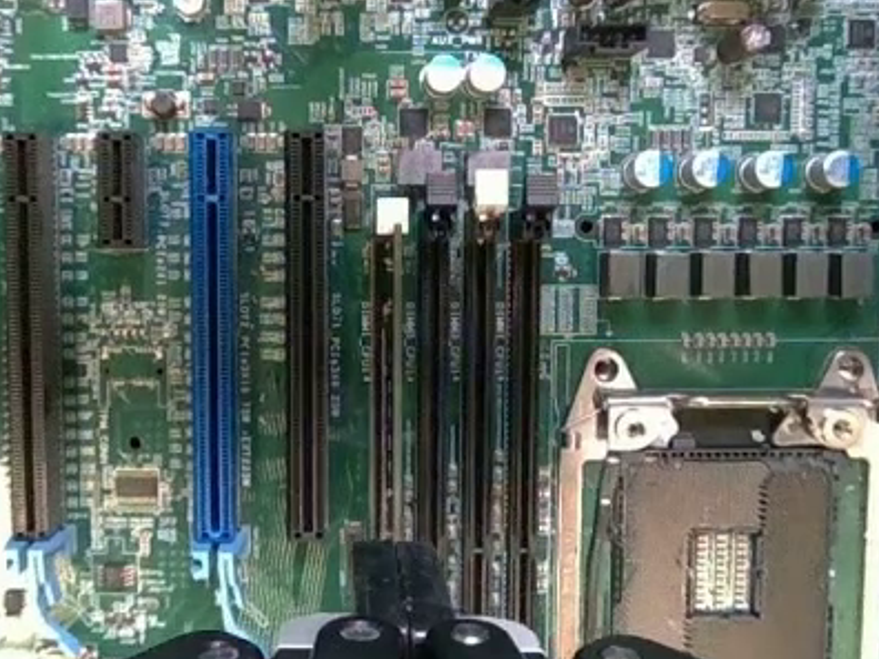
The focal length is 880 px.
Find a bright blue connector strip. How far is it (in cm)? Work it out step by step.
Pixel: (209, 145)
Endpoints: (211, 127), (217, 546)
Apparent size = √((217 - 211)² + (546 - 127)²) = 419 px
Physical size ≈ 9.0 cm
Distance = focal length · physical size / apparent size = 880 · 9.0 / 419 = 18.9 cm
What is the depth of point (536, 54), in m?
0.194
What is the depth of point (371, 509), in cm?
19.8
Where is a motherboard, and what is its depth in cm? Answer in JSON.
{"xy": [189, 271], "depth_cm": 19.7}
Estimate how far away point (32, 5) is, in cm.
19.3
